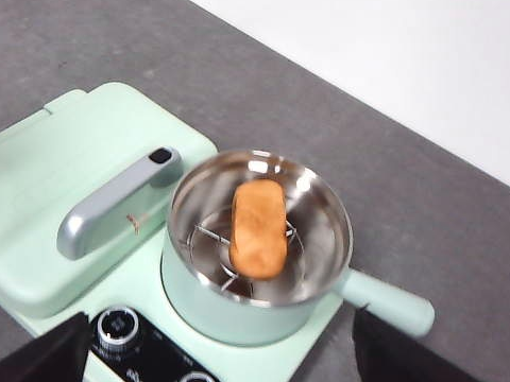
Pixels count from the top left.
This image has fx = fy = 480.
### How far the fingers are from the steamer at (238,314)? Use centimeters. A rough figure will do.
The gap is 25 centimeters.

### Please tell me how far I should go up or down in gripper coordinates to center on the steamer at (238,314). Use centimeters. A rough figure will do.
Move 14 centimeters down.

